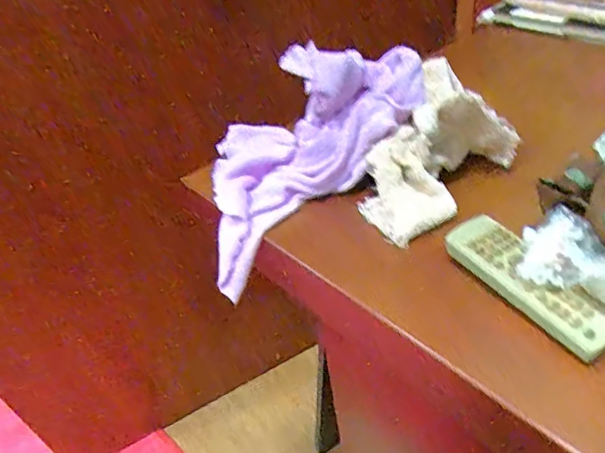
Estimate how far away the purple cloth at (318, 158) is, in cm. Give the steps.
Edge pixels: (410, 48), (218, 290)
True span ≈ 26.0 cm
Span in pixels = sqrt((410 - 218)^2 + (290 - 48)^2) = 309 px
Focal length ≈ 520 px
Depth = focal length * true span / span in pixels = 520 * 26.0 / 309 = 43.8 cm
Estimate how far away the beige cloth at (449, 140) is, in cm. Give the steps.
Edge pixels: (362, 215), (482, 96)
True span ≈ 12.6 cm
Span in pixels = sqrt((482 - 362)^2 + (215 - 96)^2) = 169 px
Depth = focal length * true span / span in pixels = 520 * 12.6 / 169 = 38.8 cm
